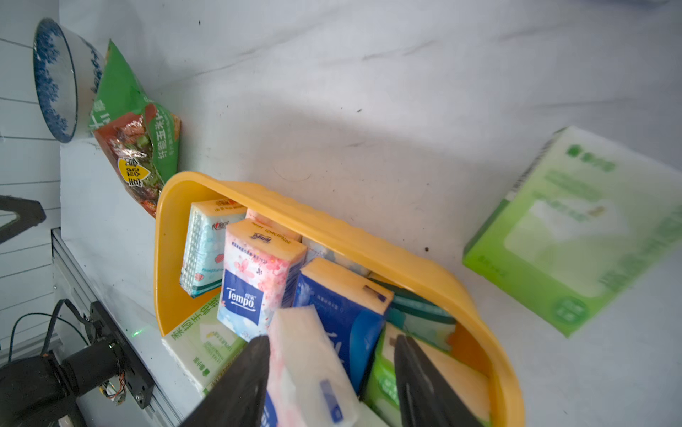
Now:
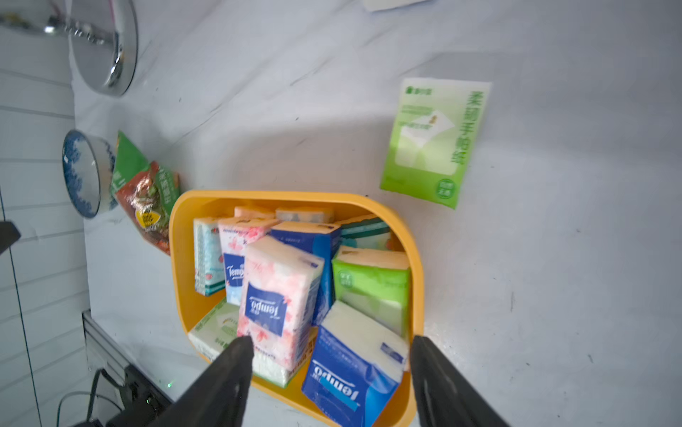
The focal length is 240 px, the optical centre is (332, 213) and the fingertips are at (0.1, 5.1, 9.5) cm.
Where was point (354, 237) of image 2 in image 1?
[404, 311]
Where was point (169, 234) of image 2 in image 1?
[158, 208]
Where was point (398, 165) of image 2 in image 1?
[507, 250]
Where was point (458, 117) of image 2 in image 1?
[644, 225]
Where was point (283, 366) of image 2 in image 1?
out of view
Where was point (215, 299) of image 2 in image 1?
[202, 301]
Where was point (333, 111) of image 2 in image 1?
[418, 120]
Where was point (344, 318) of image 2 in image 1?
out of view
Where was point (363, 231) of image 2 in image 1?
[420, 309]
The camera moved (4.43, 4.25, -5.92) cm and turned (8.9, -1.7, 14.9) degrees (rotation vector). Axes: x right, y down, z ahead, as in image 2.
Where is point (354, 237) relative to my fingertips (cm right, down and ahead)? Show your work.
In image 1: (404, 311)
Lens distortion: small
Without the rotation = (404, 311) rotated by (-8.9, 1.7, -14.9) degrees = (447, 333)
Shift in y = 333 - 237 = 96 px
Pixels from centre = 333 - 213 = 120 px
Depth = (focal length * move down - pixels from centre * move ahead) / shift = (240 * 4.25 - 120 * (-5.92)) / 96 = (1020 - (-710.4)) / 96 = 1730.4 / 96 = 18.0 cm
Right of the camera = (x - centre x) * depth / focal length = (354 - 332) * 18.0 / 240 = 1.6 cm
Down from the camera = (y - centre y) * depth / focal length = (237 - 213) * 18.0 / 240 = 1.8 cm
From the fingertips = (right, down, depth) - fingertips = (1.6, 1.8, 18.0) - (0.1, 5.1, 9.5) = (1.5, -3.3, 8.5) cm
Between the fingers? no
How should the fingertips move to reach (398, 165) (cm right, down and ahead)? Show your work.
In image 1: (507, 250)
Lens distortion: small
Without the rotation = (507, 250) rotated by (-8.9, 1.7, -14.9) degrees = (531, 240)
Shift in x = 531 - 398 = 133 px
Pixels from centre = 531 - 332 = 199 px
Depth = (focal length * move right - pixels from centre * move ahead) / shift = (240 * 4.43 - 199 * (-5.92)) / 133 = (1063.2 - (-1178.08)) / 133 = 2241.28 / 133 = 16.9 cm
Right of the camera ~ 4.6 cm
Down from the camera ~ -3.1 cm
From the fingertips = (right, down, depth) - fingertips = (4.6, -3.1, 16.9) - (0.1, 5.1, 9.5) = (4.5, -8.2, 7.4) cm
Between the fingers? no
